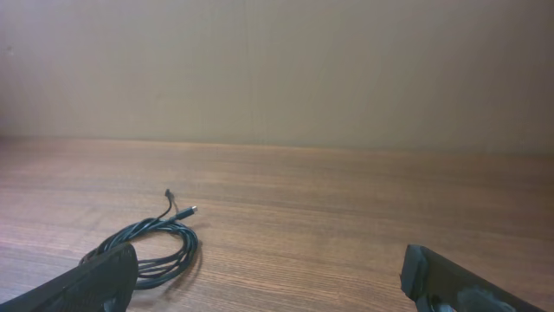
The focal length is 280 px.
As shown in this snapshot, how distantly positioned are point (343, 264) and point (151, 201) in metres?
0.325

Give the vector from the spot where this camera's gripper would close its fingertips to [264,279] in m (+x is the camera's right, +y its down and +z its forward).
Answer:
(-0.011, 0.104, 0.219)

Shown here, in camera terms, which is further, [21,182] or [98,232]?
[21,182]

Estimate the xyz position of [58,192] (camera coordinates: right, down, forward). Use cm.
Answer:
(-40.1, 7.0, 51.6)

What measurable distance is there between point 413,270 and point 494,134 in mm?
598

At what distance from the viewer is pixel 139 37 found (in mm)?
624

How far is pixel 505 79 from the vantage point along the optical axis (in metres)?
0.497

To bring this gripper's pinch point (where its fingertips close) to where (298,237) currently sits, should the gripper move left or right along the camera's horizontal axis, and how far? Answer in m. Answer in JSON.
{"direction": "right", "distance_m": 0.032}

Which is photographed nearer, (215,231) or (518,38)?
(215,231)

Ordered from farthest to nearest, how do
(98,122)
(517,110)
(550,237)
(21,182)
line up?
(98,122)
(21,182)
(517,110)
(550,237)

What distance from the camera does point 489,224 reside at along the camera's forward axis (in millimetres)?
369

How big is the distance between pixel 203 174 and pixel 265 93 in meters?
0.220

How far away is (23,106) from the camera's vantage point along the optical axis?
0.792 meters

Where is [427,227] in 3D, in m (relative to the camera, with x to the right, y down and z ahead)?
(0.204, 0.096, 0.371)

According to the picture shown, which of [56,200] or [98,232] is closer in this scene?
[98,232]

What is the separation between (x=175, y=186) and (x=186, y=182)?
0.022 meters

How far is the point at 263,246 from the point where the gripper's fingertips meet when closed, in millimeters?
278

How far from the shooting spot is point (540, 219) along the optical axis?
14.62 inches

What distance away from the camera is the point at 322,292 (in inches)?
11.54

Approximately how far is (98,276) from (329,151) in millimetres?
561

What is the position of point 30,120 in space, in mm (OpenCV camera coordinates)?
(-710, -103, 810)

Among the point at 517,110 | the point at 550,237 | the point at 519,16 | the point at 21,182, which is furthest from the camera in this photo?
the point at 21,182

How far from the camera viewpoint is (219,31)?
57.9cm

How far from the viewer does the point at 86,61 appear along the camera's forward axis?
684 millimetres

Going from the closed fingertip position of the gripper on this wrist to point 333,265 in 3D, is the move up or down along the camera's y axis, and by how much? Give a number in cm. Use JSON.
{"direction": "down", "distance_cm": 9.3}

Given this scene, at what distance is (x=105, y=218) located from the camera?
434 mm

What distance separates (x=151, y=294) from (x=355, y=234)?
255mm
